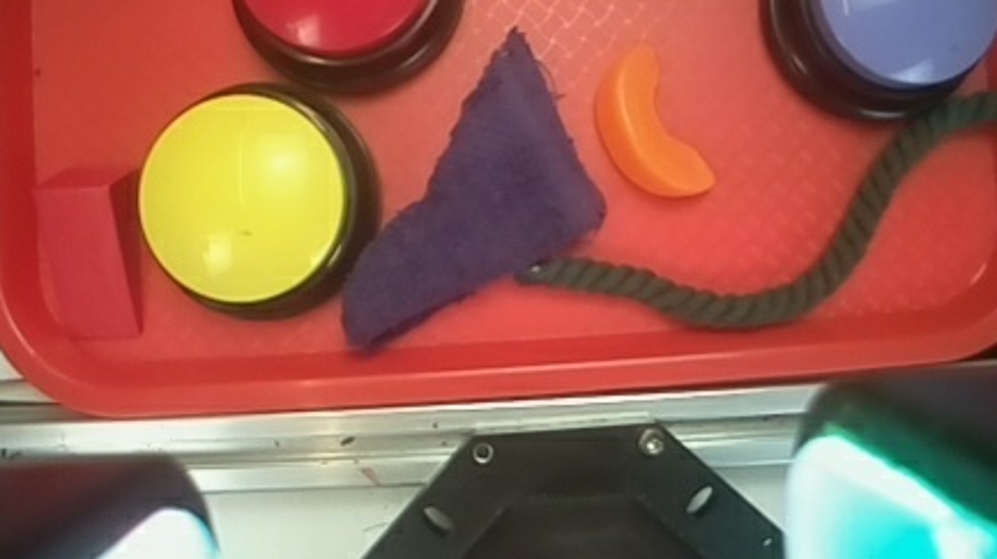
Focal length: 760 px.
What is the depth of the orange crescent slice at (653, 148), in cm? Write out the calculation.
Real size ≈ 5.6 cm
Opposite edges: (612, 65), (678, 199)
Size in the image = √((678 - 612)² + (199 - 65)²) = 149 px
Distance from the camera = focal length × real size / size in the image = 760 × 5.6 / 149 = 28.6 cm
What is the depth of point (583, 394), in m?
0.291
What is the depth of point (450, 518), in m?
0.282
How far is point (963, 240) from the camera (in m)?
0.300
